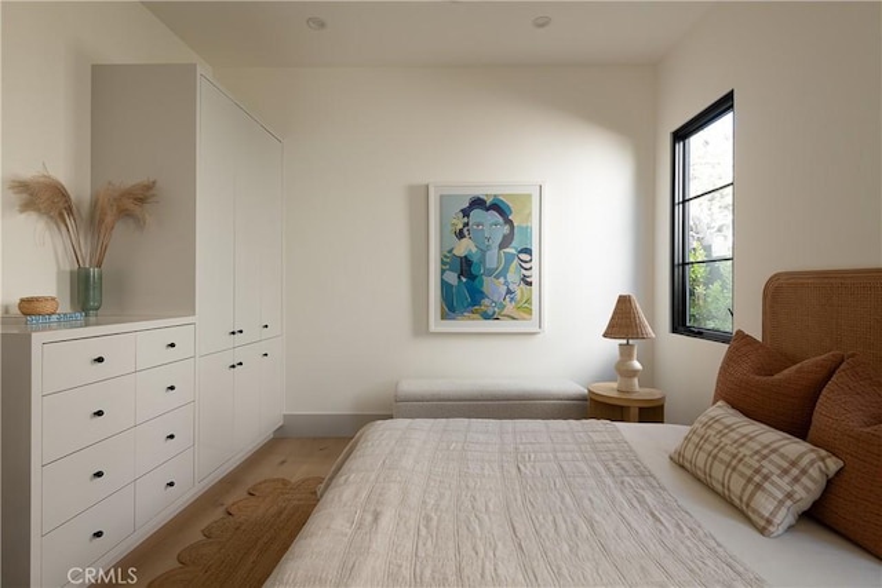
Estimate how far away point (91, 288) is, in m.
2.230
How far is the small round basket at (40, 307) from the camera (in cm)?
183.9
